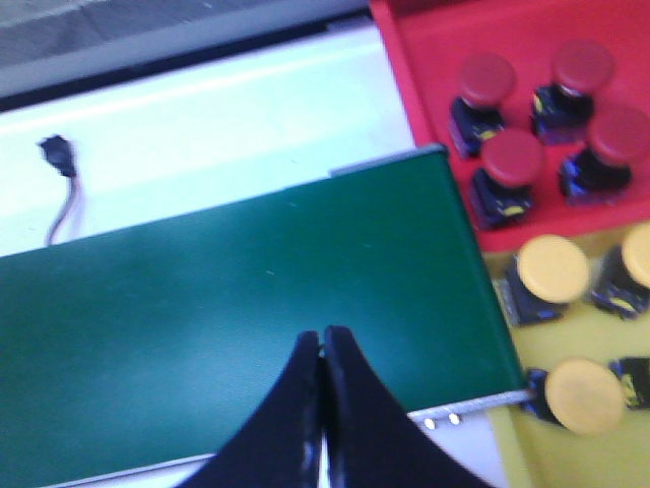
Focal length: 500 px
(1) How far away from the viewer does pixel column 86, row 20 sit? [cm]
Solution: 38.2cm
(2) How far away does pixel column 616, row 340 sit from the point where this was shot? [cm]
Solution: 33.2cm
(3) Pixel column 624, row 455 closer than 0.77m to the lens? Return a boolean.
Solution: True
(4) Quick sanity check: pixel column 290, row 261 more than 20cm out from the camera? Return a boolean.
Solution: True
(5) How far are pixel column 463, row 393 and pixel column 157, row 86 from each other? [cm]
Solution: 36.8cm
